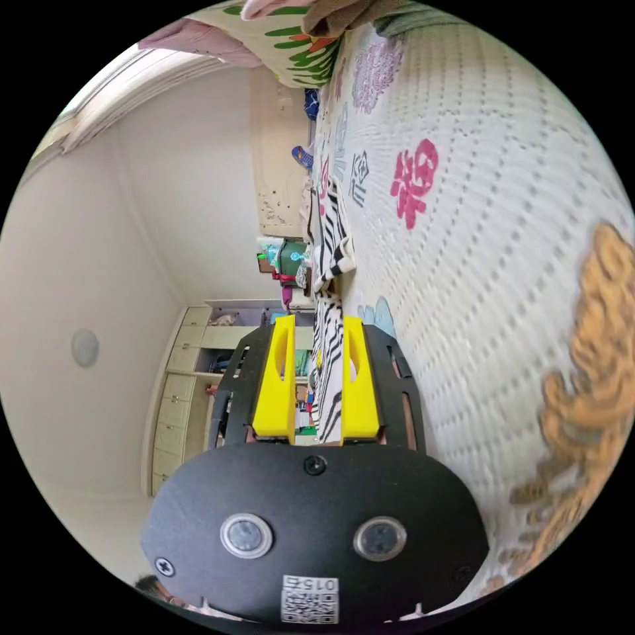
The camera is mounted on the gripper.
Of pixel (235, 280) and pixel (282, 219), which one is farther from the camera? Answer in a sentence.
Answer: I think pixel (235, 280).
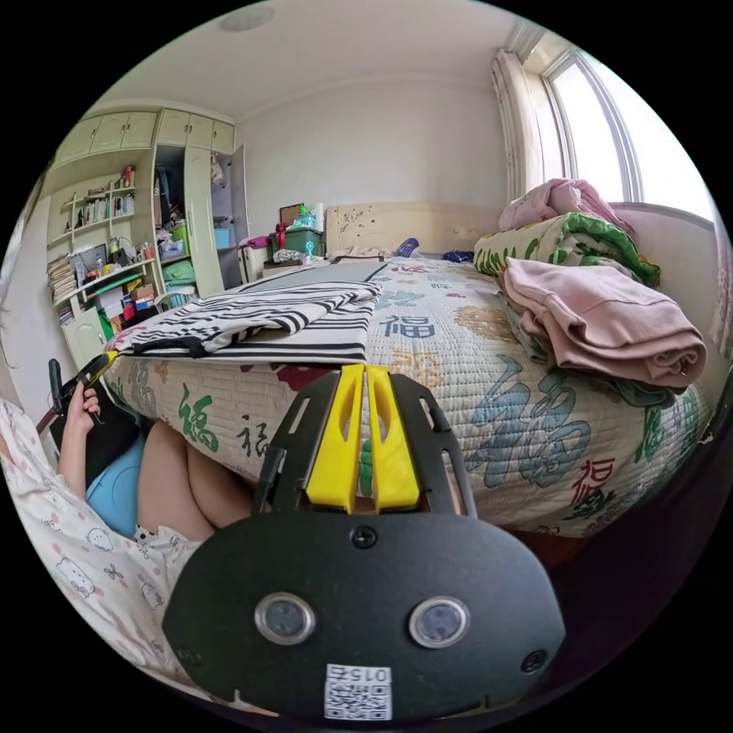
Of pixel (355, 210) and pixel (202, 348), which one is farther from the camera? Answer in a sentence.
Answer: I think pixel (355, 210).
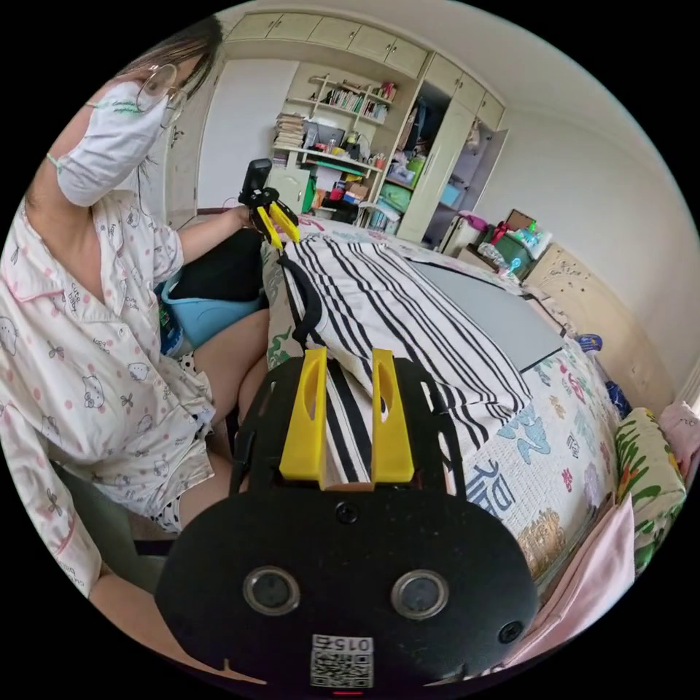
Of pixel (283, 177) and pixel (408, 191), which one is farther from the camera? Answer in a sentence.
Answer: I think pixel (408, 191).
